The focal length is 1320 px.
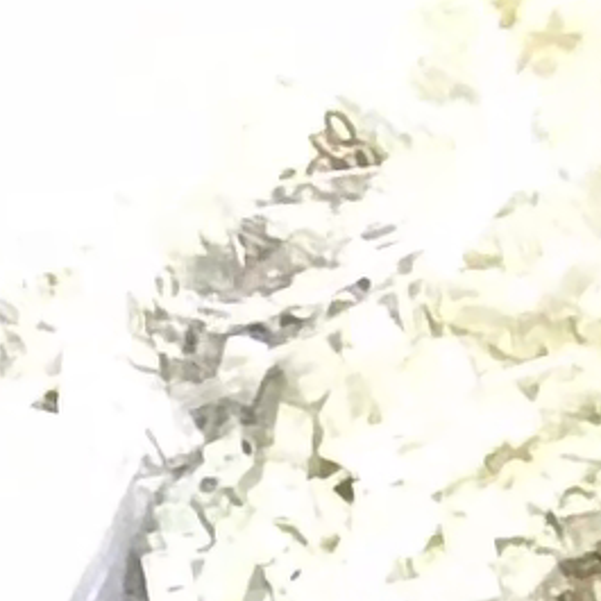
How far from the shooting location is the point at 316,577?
22.32 inches

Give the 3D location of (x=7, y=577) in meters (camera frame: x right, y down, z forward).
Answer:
(-0.118, 0.112, 0.531)

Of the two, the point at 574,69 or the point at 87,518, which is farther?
the point at 574,69

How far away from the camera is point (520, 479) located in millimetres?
553

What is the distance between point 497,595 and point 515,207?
0.639 feet

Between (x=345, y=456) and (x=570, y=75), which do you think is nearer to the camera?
(x=345, y=456)

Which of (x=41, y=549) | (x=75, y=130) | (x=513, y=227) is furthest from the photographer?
(x=75, y=130)

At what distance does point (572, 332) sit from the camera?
0.600m

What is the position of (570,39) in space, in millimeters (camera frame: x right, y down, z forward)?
(147, -141, 724)

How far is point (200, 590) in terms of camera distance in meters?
0.581

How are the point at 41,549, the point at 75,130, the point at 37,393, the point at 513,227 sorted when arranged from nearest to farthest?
the point at 41,549
the point at 513,227
the point at 37,393
the point at 75,130

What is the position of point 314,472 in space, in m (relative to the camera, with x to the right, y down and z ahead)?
(0.006, 0.078, 0.591)

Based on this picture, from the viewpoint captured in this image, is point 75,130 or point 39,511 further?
point 75,130

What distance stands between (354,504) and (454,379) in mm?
71

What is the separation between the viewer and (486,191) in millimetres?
628

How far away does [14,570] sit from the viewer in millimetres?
533

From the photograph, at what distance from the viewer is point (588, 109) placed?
26.89 inches

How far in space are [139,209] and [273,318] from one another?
171 mm

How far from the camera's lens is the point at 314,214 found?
0.643 m

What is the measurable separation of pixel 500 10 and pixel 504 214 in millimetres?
165

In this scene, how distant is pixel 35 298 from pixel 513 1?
1.022ft

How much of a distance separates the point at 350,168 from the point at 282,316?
0.085 meters

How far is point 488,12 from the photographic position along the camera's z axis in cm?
74.3
